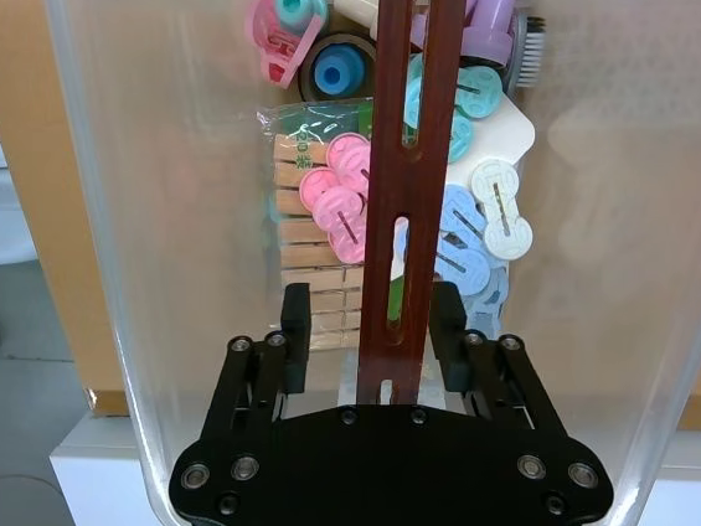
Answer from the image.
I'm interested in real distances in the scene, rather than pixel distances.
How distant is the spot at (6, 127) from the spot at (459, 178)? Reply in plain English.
About 290 mm, straight-line.

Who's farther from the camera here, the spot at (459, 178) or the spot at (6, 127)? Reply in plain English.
Farther: the spot at (6, 127)

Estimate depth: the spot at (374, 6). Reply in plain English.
Somewhere near 236 mm.

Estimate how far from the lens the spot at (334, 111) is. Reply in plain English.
Approximately 257 mm.

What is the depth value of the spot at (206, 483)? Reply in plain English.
107 mm or so.

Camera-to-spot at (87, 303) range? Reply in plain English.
The depth is 357 mm.

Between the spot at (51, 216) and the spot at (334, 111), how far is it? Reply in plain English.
That's roughly 218 mm.

